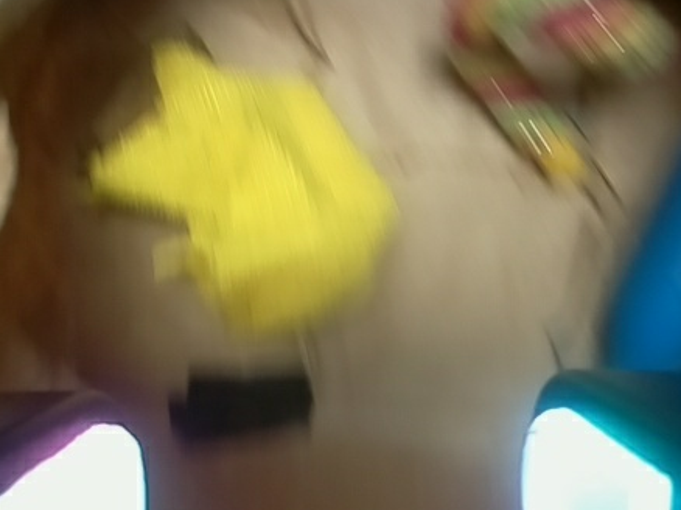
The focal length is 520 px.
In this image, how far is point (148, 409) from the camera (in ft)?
0.59

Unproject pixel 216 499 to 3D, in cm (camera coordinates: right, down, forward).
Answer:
(-4.5, 9.0, 18.5)

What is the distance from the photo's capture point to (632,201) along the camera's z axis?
18.4cm

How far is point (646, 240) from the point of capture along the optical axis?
17.8cm

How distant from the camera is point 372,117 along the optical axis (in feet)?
0.60

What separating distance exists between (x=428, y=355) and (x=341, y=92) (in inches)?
3.89

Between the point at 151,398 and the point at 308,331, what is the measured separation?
0.06m

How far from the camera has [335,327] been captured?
185 mm

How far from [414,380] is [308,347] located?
40 mm

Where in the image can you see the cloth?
(251,196)

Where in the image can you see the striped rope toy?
[546, 19]

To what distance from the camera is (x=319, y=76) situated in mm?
180

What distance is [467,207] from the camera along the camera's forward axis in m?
0.18

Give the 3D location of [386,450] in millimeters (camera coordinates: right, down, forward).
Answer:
(17, 71, 187)

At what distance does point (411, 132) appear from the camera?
183 mm

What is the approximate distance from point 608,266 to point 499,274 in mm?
40
